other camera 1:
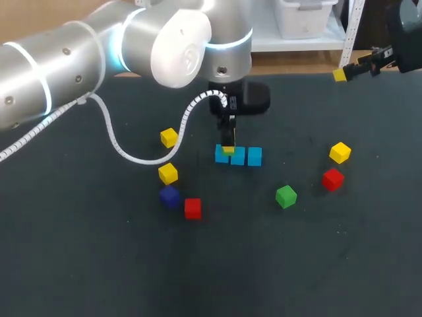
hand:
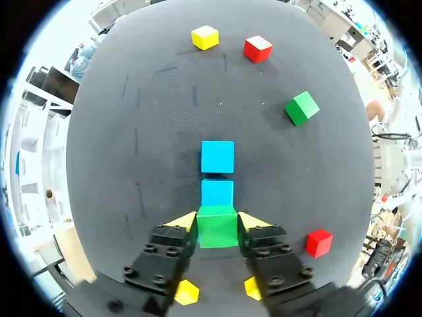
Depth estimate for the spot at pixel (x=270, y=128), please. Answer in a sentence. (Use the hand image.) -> Looking through the camera, the spot at pixel (x=270, y=128) is about 0.160 meters away.
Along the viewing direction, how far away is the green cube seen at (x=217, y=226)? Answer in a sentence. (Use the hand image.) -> In camera coordinates, the green cube seen at (x=217, y=226) has a depth of 0.094 meters.
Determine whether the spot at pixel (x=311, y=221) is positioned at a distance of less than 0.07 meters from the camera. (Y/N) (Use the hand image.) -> N
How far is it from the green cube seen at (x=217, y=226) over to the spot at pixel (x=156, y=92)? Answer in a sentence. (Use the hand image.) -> The estimated distance from the spot at pixel (x=156, y=92) to the green cube seen at (x=217, y=226) is 0.180 meters.
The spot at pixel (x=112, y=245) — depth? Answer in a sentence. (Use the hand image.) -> The estimated depth of the spot at pixel (x=112, y=245) from the camera is 0.150 meters.
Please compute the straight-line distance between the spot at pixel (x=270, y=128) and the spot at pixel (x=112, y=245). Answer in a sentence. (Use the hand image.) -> The vector from the spot at pixel (x=270, y=128) to the spot at pixel (x=112, y=245) has a length of 0.302 meters.
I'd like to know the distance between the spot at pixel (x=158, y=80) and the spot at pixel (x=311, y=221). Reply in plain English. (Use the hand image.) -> Straight-line distance, the spot at pixel (x=158, y=80) to the spot at pixel (x=311, y=221): 0.301 meters.
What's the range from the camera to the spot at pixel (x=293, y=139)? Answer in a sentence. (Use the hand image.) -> The camera is separated from the spot at pixel (x=293, y=139) by 0.159 meters.
